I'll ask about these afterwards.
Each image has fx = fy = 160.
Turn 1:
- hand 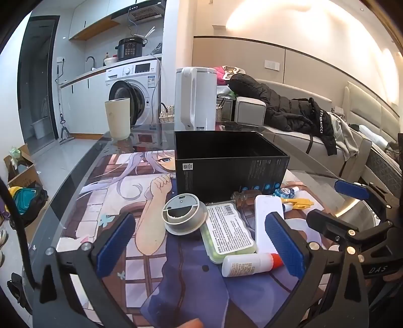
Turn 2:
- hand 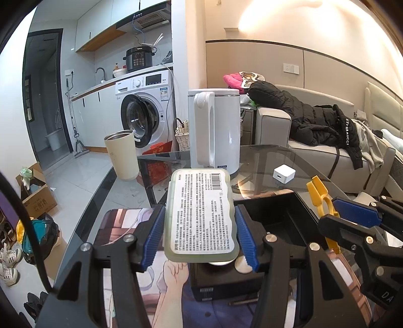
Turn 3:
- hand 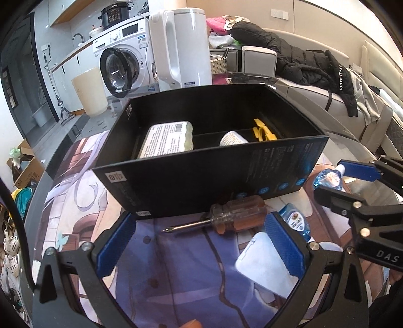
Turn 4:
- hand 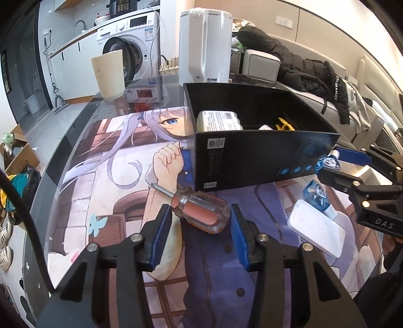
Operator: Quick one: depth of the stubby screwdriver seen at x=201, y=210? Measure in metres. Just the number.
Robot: 0.103
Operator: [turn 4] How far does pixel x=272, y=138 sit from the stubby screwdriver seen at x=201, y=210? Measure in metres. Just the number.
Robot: 0.079
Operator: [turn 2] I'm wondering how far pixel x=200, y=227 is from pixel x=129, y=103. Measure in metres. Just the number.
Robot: 1.344
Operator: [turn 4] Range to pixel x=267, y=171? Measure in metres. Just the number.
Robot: 0.149
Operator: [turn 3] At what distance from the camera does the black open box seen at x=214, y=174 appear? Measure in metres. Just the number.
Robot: 0.100
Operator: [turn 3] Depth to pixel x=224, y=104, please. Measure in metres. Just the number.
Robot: 0.183
